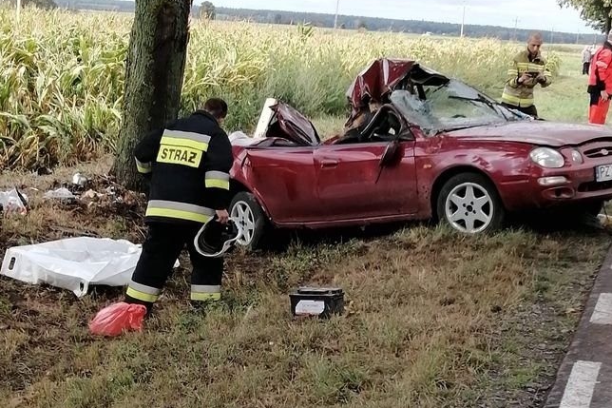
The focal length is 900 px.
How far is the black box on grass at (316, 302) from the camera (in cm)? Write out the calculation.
Opposite edges: (289, 301), (344, 303)
Physical size ≈ 37.0 cm
Size in the image = √((344 − 289)² + (303 − 301)²) = 55 px
Distance from the camera = focal length × physical size / size in the image = 900 × 37.0 / 55 = 605.5 cm
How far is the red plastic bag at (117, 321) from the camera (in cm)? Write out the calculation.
Opposite edges: (88, 326), (147, 311)
Physical size ≈ 40.6 cm
Size in the image = √((147 − 88)² + (326 − 311)²) = 61 px
Distance from the camera = focal length × physical size / size in the image = 900 × 40.6 / 61 = 599.0 cm
